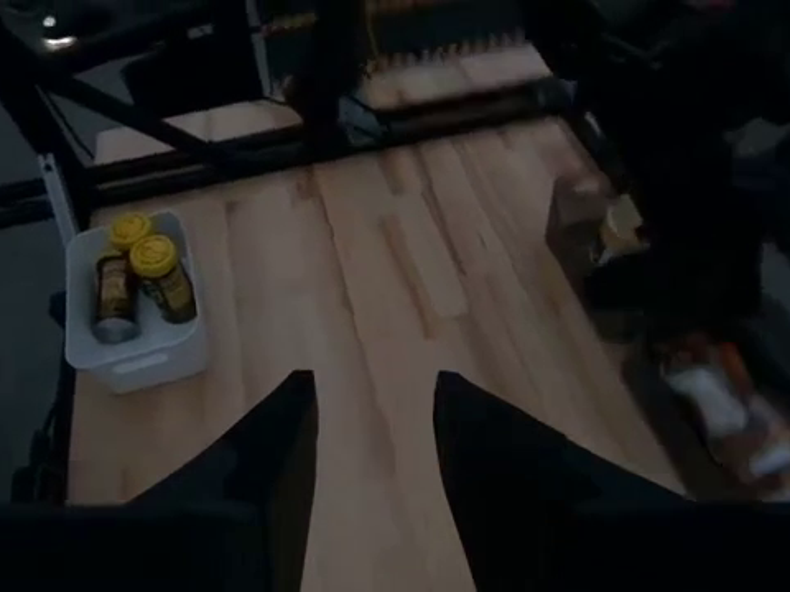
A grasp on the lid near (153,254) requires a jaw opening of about 50mm.
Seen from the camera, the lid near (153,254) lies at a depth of 572mm.
